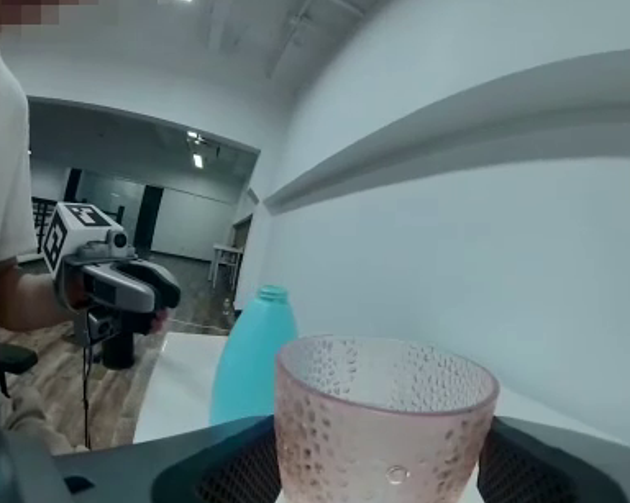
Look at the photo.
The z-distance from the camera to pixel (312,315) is 149.0 centimeters.
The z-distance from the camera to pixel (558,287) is 35.4 centimeters.
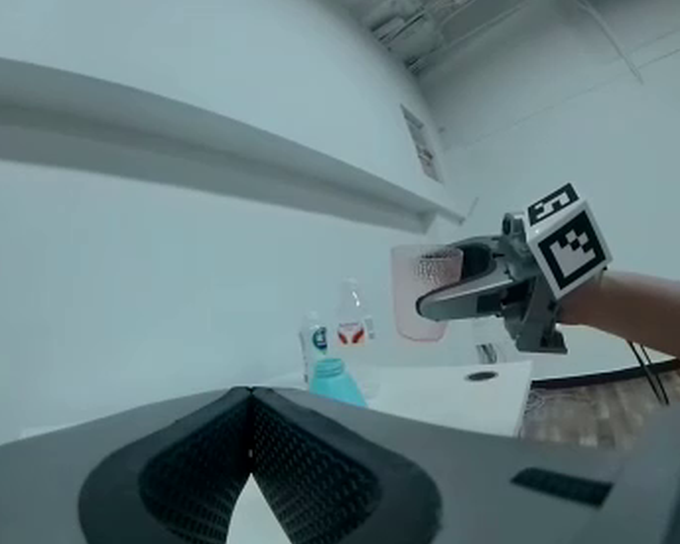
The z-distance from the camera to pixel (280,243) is 98.3 centimeters.
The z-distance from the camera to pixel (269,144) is 88.6 centimeters.
